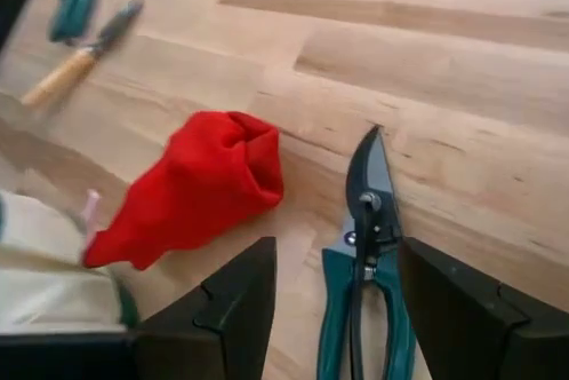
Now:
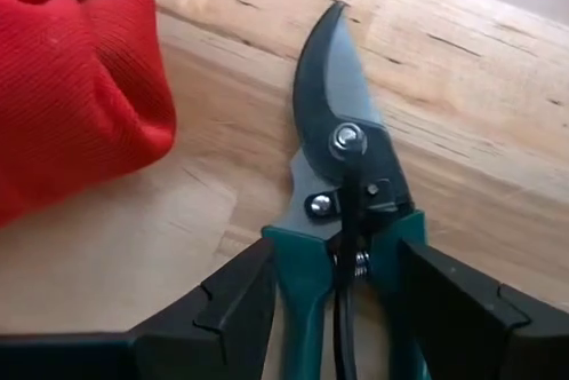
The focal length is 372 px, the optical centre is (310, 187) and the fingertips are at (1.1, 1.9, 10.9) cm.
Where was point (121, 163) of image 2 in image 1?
[257, 209]
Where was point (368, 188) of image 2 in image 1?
[374, 228]
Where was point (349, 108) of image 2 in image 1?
[376, 184]
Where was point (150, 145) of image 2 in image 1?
[264, 201]
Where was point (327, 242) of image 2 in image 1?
[354, 258]
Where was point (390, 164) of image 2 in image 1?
[392, 215]
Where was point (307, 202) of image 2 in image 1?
[346, 235]
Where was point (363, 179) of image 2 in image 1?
[376, 223]
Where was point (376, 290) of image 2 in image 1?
[382, 291]
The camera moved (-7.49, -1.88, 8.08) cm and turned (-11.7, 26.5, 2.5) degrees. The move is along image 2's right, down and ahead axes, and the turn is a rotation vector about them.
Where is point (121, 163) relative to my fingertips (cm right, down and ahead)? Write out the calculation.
In image 1: (257, 209)
Lens distortion: small
Corrected for the turn = (257, 209) rotated by (11.7, -26.5, -2.5) degrees = (51, 135)
Disparity in x = 51 - 121 = -70 px
Pixels from centre = 51 - 310 = -259 px
Depth = (focal length × move right - pixels from centre × move ahead) / disparity = (372 × (-7.49) - (-259) × 8.08) / (-70) = (-2786.28 - (-2092.72)) / (-70) = -693.56 / (-70) = 9.9 cm
Right of the camera = (x - centre x) × depth / focal length = (121 - 310) × 9.9 / 372 = -5.0 cm
Down from the camera = (y - centre y) × depth / focal length = (163 - 187) × 9.9 / 372 = -0.6 cm
Offset = (right, down, depth) - fingertips = (-5.0, -0.6, 9.9) - (1.1, 1.9, 10.9) = (-6.1, -2.5, -1.0) cm
Would the fingertips close on that exact spot? no
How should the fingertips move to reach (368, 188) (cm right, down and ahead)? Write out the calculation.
In image 1: (374, 228)
Lens distortion: small
Corrected for the turn = (374, 228) rotated by (11.7, -26.5, -2.5) degrees = (198, 151)
Disparity in x = 198 - 368 = -170 px
Pixels from centre = 198 - 310 = -112 px
Depth = (focal length × move right - pixels from centre × move ahead) / disparity = (372 × (-7.49) - (-112) × 8.08) / (-170) = (-2786.28 - (-904.96)) / (-170) = -1881.32 / (-170) = 11.1 cm
Right of the camera = (x - centre x) × depth / focal length = (368 - 310) × 11.1 / 372 = 1.7 cm
Down from the camera = (y - centre y) × depth / focal length = (188 - 187) × 11.1 / 372 = 0.0 cm
Offset = (right, down, depth) - fingertips = (1.7, 0.0, 11.1) - (1.1, 1.9, 10.9) = (0.6, -1.9, 0.2) cm
Would the fingertips close on that exact spot? maybe
